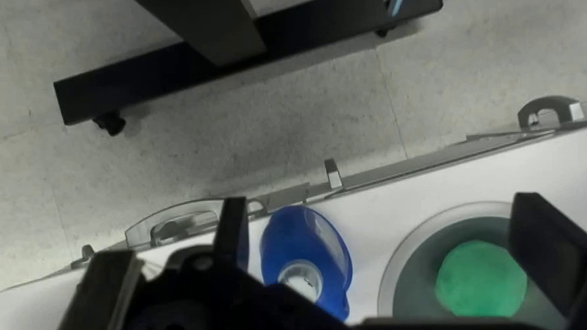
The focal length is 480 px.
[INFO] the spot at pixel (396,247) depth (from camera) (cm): 36.7
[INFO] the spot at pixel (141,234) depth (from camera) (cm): 48.4
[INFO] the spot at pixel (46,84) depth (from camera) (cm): 86.8
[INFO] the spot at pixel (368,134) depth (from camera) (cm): 84.7
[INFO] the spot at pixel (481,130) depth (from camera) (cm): 83.4
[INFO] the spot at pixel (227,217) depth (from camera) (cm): 13.9
